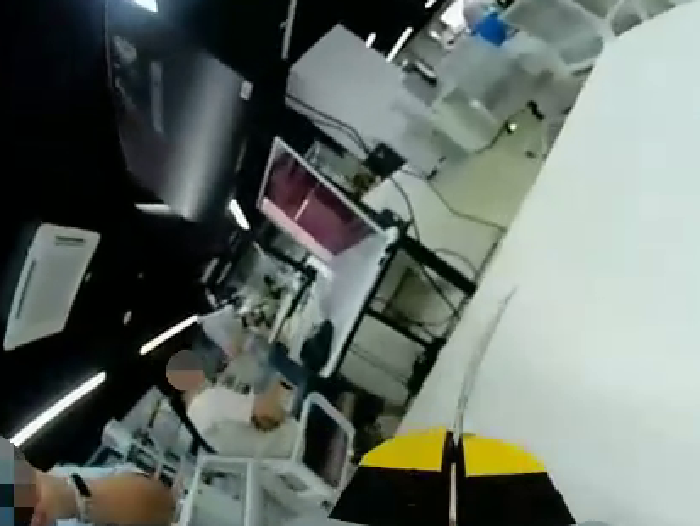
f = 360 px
Operator: How far back from the lens is the spot at (385, 75)?
(A) 4.07 meters
(B) 30.49 meters
(C) 15.59 meters
(D) 7.97 meters
Robot: A
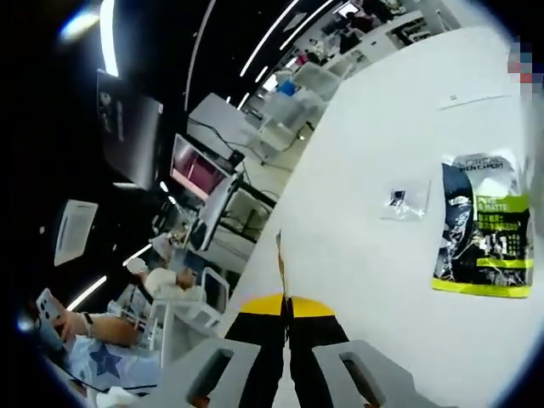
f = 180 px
Operator: How far back from the lens is the spot at (349, 101)?
(A) 0.50 meters
(B) 0.74 meters
Robot: A
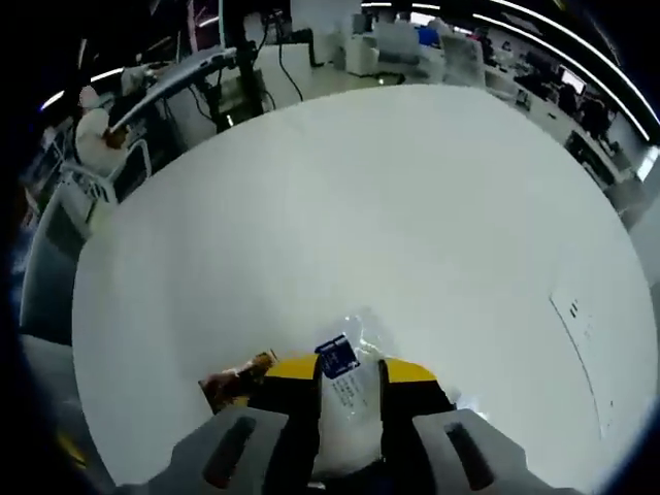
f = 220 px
Operator: How far back from the lens is the blue label located at (336, 356)?
(A) 0.24 meters
(B) 0.12 meters
Robot: B
